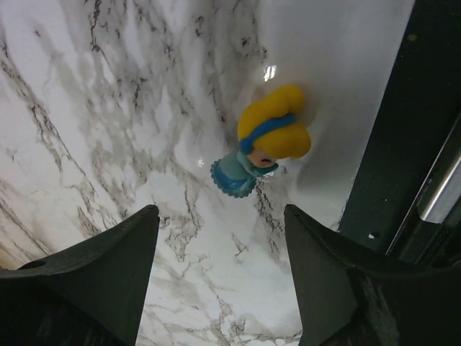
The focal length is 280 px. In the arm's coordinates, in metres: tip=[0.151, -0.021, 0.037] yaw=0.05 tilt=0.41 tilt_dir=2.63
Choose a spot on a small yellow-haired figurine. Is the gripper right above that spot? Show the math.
Small yellow-haired figurine: pixel (271, 135)
Going straight down, the gripper lands at: (236, 182)
Offset right in the picture ≈ 0.022 m
Offset up in the picture ≈ 0.049 m
Picture right, in the arm's axes = (cos(yaw), sin(yaw)) = (cos(0.05), sin(0.05)) = (0.999, 0.050)
Picture up, in the arm's axes = (-sin(yaw), cos(yaw)) = (-0.050, 0.999)
Move = offset right × picture right + offset up × picture up = 0.022 × (0.999, 0.050) + 0.049 × (-0.050, 0.999) = (0.020, 0.050) m
Goal = tip + move = (0.151, -0.021) + (0.020, 0.050) = (0.171, 0.029) m
Distance to move = √(0.020² + 0.050²) = 0.054 m
Lined up (within 0.02 m)? 0.054 ≥ 0.02, so no
